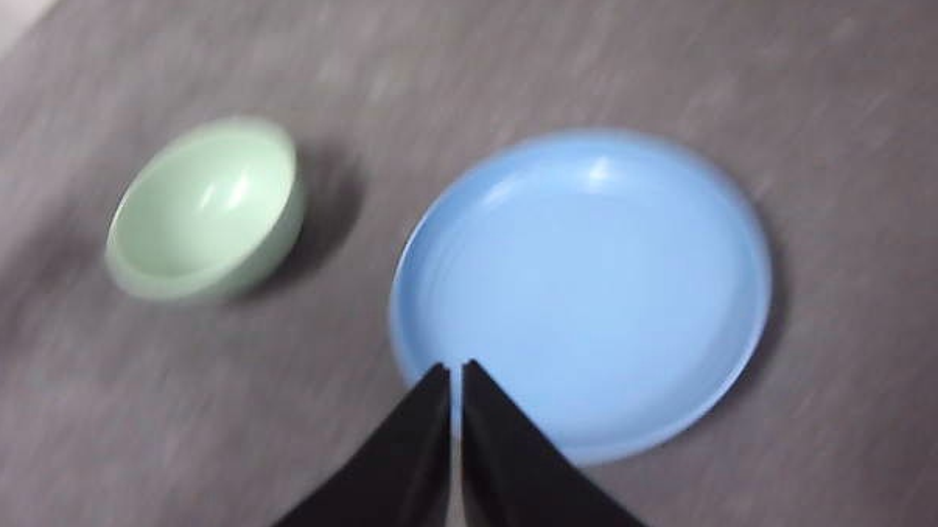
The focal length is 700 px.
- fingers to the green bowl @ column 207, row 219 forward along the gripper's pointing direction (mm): 381
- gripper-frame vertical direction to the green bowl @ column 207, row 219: down
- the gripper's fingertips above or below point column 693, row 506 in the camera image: above
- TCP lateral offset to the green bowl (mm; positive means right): -182
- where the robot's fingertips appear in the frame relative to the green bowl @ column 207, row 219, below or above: below
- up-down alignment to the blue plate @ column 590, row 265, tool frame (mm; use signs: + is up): -101
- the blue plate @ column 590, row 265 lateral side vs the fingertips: right
